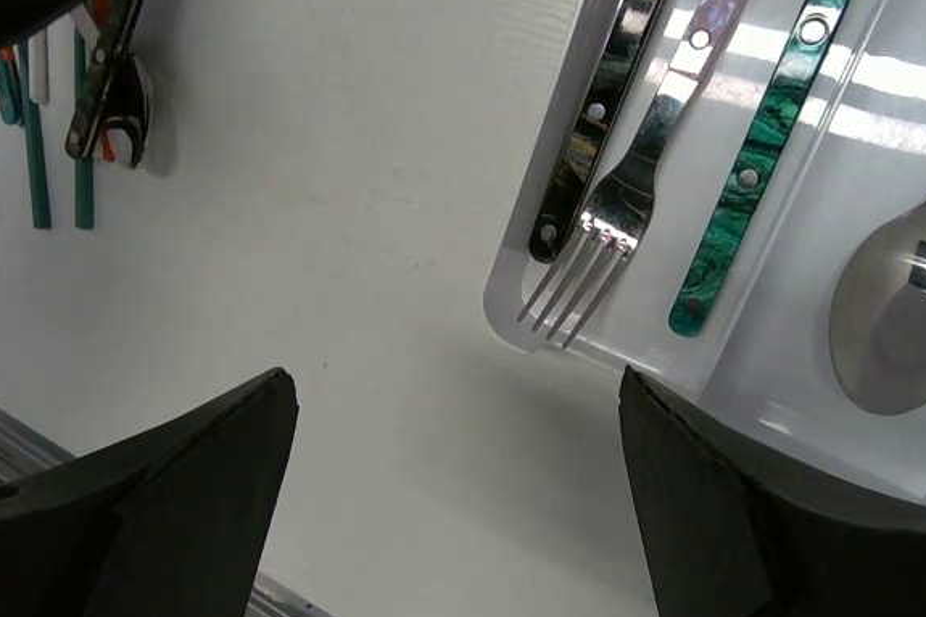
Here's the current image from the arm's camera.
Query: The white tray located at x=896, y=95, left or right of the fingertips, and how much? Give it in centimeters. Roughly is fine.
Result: It comes to 13 centimeters to the right.
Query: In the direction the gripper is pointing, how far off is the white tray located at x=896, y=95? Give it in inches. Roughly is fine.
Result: Approx. 4 inches.
